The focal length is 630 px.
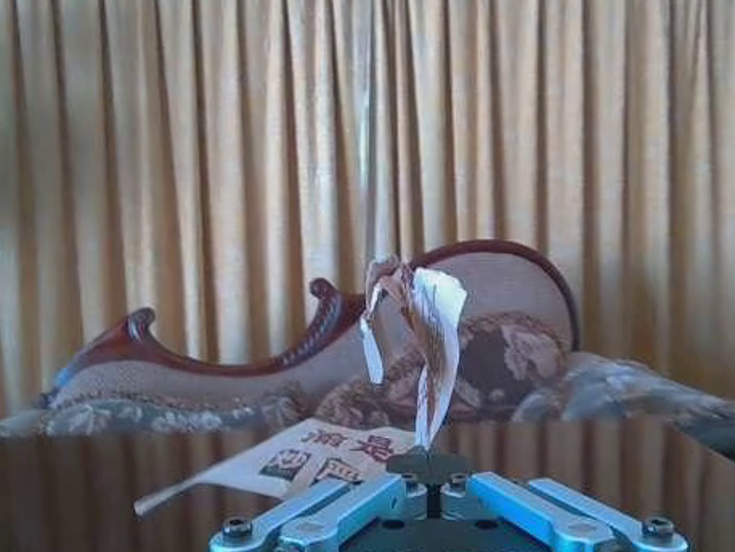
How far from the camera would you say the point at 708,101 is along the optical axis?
253.5 centimetres

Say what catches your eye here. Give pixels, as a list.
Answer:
- wrapper [416, 332]

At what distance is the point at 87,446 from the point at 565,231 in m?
2.150

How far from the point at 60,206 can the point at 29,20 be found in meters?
0.705

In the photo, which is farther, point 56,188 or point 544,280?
point 56,188

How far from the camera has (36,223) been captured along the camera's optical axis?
252.0cm

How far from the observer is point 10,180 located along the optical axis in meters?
2.512

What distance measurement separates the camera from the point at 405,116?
2.523m

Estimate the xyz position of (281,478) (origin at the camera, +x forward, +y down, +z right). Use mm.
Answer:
(610, 201, -84)

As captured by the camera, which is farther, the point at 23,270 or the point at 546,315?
the point at 23,270

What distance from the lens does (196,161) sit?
8.205ft

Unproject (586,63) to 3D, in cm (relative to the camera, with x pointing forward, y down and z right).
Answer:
(253.6, -85.1, 88.0)

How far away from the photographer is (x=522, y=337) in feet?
5.558

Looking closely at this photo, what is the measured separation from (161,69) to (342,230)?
934 millimetres

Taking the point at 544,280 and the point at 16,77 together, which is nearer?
the point at 544,280

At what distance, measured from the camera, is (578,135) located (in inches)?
99.03

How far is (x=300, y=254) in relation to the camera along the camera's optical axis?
2.529 meters

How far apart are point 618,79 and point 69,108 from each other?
2.161 meters
